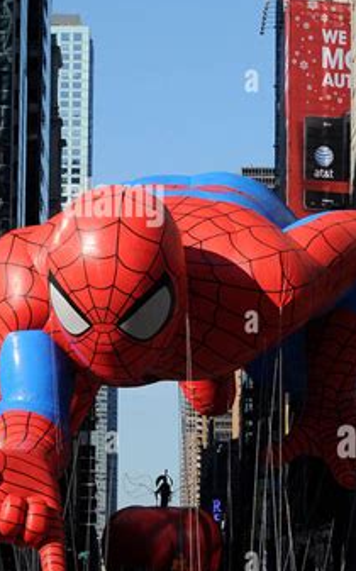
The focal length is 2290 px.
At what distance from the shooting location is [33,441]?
854 inches

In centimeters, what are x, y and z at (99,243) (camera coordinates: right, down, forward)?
(-70, -38, 2030)

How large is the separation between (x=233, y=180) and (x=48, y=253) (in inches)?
181

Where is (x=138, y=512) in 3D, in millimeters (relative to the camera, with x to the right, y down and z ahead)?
(-542, 3085, 31165)

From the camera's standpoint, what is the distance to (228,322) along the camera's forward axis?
74.1 ft

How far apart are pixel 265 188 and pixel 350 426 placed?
9.50ft

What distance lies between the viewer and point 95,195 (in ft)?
69.1

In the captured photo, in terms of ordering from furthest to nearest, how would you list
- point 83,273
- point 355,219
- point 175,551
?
point 175,551, point 355,219, point 83,273

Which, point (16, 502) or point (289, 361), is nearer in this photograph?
point (16, 502)

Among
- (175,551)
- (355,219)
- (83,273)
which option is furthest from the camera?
(175,551)

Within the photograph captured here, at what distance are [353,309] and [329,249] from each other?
1489 mm

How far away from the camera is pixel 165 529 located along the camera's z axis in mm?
30381

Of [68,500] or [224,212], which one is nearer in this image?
[224,212]

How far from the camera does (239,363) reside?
2331 cm

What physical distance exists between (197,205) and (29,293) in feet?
6.50

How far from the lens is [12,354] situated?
2243 cm

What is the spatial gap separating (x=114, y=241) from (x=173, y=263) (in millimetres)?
641

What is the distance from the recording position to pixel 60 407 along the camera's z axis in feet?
73.4

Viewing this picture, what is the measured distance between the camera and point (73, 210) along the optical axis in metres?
20.9

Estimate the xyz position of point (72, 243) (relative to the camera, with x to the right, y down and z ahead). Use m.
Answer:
(-0.95, -0.38, 20.49)

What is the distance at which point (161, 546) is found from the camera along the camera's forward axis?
1201 inches

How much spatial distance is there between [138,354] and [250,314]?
1.79 meters

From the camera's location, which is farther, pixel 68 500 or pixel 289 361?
pixel 68 500
